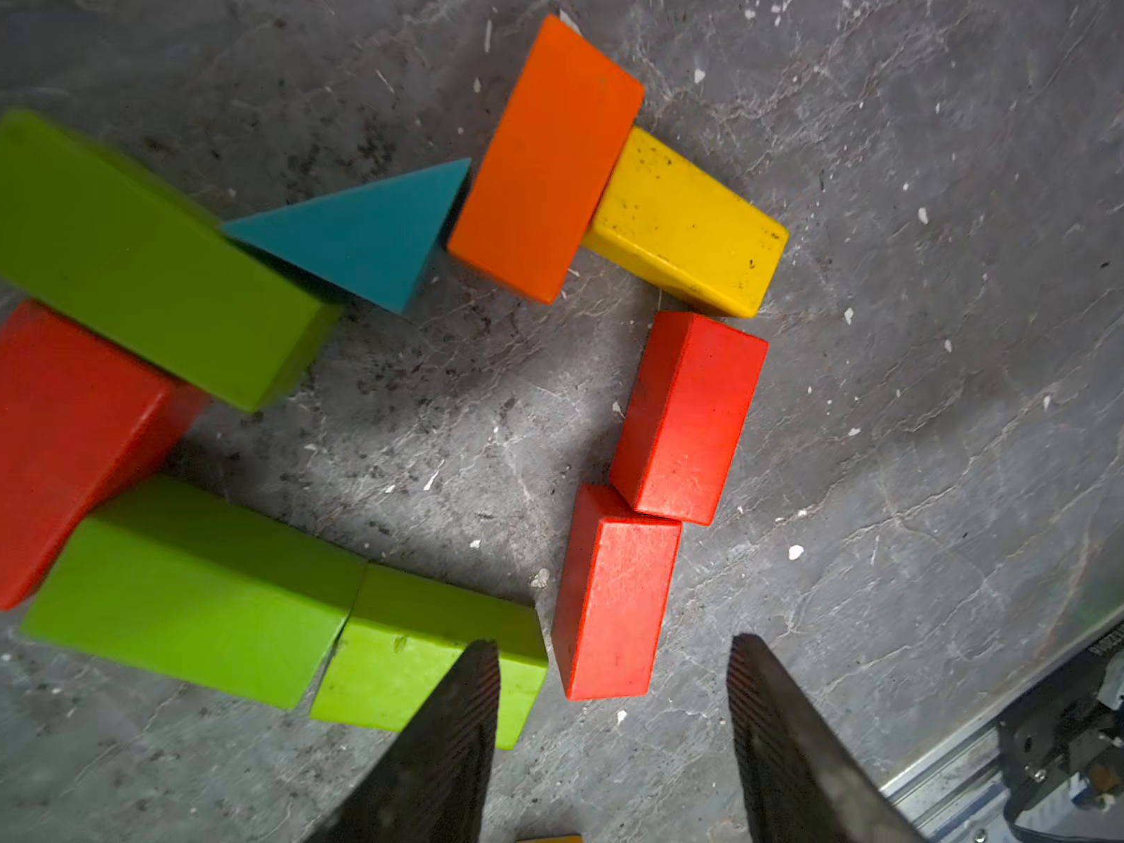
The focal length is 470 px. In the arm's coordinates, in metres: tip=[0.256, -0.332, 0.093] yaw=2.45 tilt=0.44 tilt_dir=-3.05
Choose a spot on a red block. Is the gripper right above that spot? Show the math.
Red block: at (622, 546)
Where the gripper would land: (543, 519)
Error right in the picture ≈ 0.021 m
Error up in the picture ≈ 0.000 m
Picture right, in the arm's axes = (cos(yaw), sin(yaw)) = (cos(2.45), sin(2.45)) = (-0.770, 0.638)
Picture up, in the arm's axes = (-sin(yaw), cos(yaw)) = (-0.638, -0.770)
Move = error right × picture right + error up × picture up = 0.021 × (-0.770, 0.638) + 0.000 × (-0.638, -0.770) = (-0.016, 0.013) m
Goal = tip + move = (0.256, -0.332) + (-0.016, 0.013) = (0.240, -0.319) m
Length of the move = √((-0.016)² + 0.013²) = 0.021 m
Lined up (within 0.02 m)? 0.021 ≥ 0.02, so no
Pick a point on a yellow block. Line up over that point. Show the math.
Yellow block: at (678, 230)
Where the gripper would land: (543, 519)
Error right in the picture ≈ 0.035 m
Error up in the picture ≈ 0.089 m
Picture right, in the arm's axes = (cos(yaw), sin(yaw)) = (cos(2.45), sin(2.45)) = (-0.770, 0.638)
Picture up, in the arm's axes = (-sin(yaw), cos(yaw)) = (-0.638, -0.770)
Move = error right × picture right + error up × picture up = 0.035 × (-0.770, 0.638) + 0.089 × (-0.638, -0.770) = (-0.084, -0.046) m
Goal = tip + move = (0.256, -0.332) + (-0.084, -0.046) = (0.172, -0.378) m
Length of the move = √((-0.084)² + (-0.046)²) = 0.096 m
Lined up before the move (within 0.02 m)? 0.096 ≥ 0.02, so no
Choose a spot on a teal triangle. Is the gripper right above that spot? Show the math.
Teal triangle: at (364, 235)
Where the gripper would land: (543, 519)
Error right in the picture ≈ -0.045 m
Error up in the picture ≈ 0.083 m
Picture right, in the arm's axes = (cos(yaw), sin(yaw)) = (cos(2.45), sin(2.45)) = (-0.770, 0.638)
Picture up, in the arm's axes = (-sin(yaw), cos(yaw)) = (-0.638, -0.770)
Move = error right × picture right + error up × picture up = -0.045 × (-0.770, 0.638) + 0.083 × (-0.638, -0.770) = (-0.018, -0.093) m
Goal = tip + move = (0.256, -0.332) + (-0.018, -0.093) = (0.238, -0.425) m
Length of the move = √((-0.018)² + (-0.093)²) = 0.095 m
Lined up (within 0.02 m)? 0.095 ≥ 0.02, so no
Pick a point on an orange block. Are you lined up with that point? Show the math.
Orange block: at (546, 168)
Where the gripper would land: (543, 519)
Error right in the picture ≈ -0.002 m
Error up in the picture ≈ 0.101 m
Picture right, in the arm's axes = (cos(yaw), sin(yaw)) = (cos(2.45), sin(2.45)) = (-0.770, 0.638)
Picture up, in the arm's axes = (-sin(yaw), cos(yaw)) = (-0.638, -0.770)
Move = error right × picture right + error up × picture up = -0.002 × (-0.770, 0.638) + 0.101 × (-0.638, -0.770) = (-0.063, -0.079) m
Goal = tip + move = (0.256, -0.332) + (-0.063, -0.079) = (0.193, -0.411) m
Length of the move = √((-0.063)² + (-0.079)²) = 0.101 m
Lined up (within 0.02 m)? 0.101 ≥ 0.02, so no
